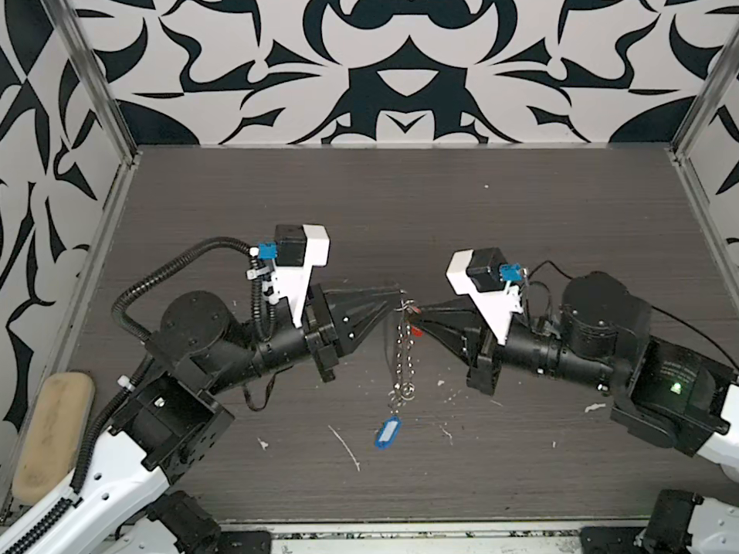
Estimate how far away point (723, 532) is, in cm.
60.6
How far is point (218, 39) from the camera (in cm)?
108.5
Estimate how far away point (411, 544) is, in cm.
77.4
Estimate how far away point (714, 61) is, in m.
1.119
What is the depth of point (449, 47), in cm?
110.2
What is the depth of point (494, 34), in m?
1.084
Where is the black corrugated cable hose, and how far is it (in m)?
(149, 280), 0.428 m
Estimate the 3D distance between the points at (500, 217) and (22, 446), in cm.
85.3
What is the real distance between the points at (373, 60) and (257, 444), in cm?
70.1
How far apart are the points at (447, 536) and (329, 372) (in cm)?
39.2
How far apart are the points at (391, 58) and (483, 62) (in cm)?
17.7
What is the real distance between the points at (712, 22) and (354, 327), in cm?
90.0
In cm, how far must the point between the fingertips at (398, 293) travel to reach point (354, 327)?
5.7
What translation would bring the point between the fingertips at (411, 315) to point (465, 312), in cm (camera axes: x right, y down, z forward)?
5.1, -1.2, -4.6
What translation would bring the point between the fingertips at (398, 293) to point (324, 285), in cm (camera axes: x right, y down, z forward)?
-7.4, -1.0, -1.5
